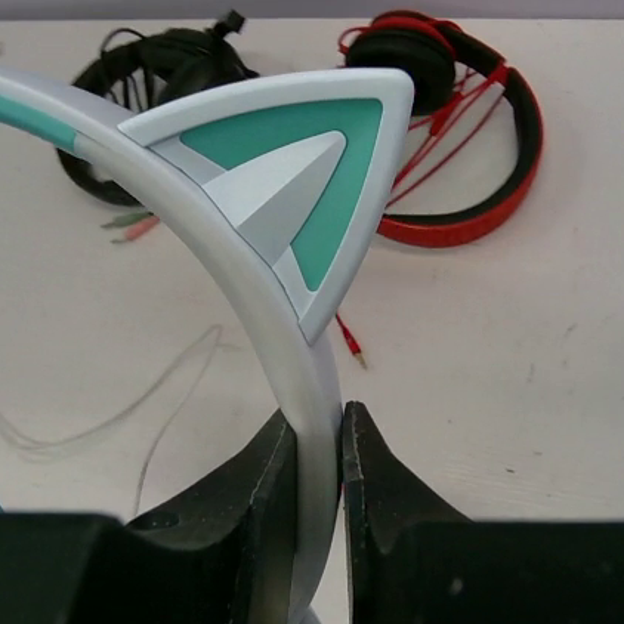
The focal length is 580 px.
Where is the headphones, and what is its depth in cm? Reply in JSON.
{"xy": [405, 40], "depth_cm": 42.4}
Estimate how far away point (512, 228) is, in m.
0.444
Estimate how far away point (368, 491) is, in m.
0.090
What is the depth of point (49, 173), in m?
0.576
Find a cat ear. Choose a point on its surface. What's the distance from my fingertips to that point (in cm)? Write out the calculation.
Where the fingertips would meet: pixel (324, 416), depth ≈ 14.9 cm
Cat ear: pixel (294, 154), depth ≈ 10.3 cm
Forward = object depth - fingertip depth = 10.3 - 14.9 = -4.6 cm
Right of the fingertips ≈ -0.3 cm
Down from the fingertips ≈ -5.2 cm
Distance = √(forward² + right² + down²) = √((-4.6)² + (-0.3)² + (-5.2)²) = 6.9 cm
